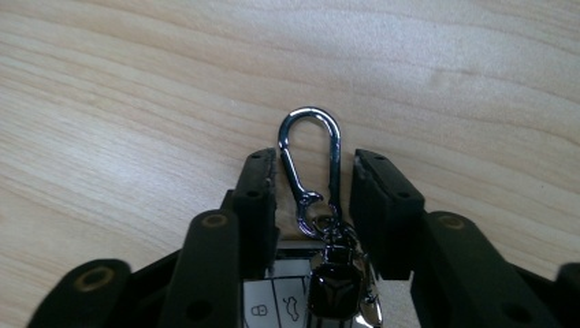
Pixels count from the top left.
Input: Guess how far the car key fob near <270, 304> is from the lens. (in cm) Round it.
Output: about 10 centimeters
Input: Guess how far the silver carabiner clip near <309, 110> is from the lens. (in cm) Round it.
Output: about 11 centimeters
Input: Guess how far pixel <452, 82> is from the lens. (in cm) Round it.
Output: about 10 centimeters
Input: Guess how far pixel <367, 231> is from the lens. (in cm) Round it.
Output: about 8 centimeters
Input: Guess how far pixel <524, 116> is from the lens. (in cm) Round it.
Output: about 11 centimeters
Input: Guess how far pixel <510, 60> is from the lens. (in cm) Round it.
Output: about 10 centimeters
